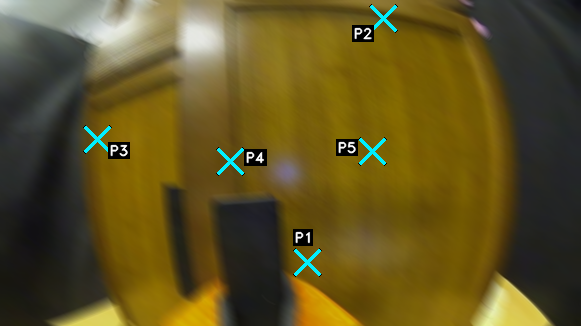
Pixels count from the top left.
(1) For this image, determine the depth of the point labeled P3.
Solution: 29.7 cm.
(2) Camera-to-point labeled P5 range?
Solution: 14.5 cm.
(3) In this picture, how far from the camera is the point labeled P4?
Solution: 14.7 cm.
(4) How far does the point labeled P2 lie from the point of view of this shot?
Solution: 14.7 cm.
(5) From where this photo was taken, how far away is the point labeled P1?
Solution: 14.2 cm.
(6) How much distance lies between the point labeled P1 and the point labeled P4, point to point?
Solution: 8.4 cm.
